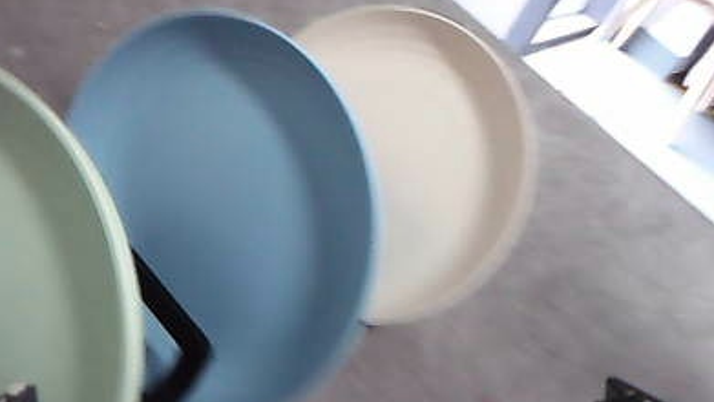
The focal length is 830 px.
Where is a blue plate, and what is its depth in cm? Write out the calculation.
Position in the image: (223, 141)
Edges: (169, 17), (316, 384)
Apparent span = √((316 - 169)² + (384 - 17)²) = 395 px
Physical span ≈ 20.4 cm
Depth = focal length · physical span / apparent span = 830 · 20.4 / 395 = 42.9 cm
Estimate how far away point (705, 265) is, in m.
0.807
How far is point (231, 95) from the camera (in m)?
0.446
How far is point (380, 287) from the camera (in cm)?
54.2
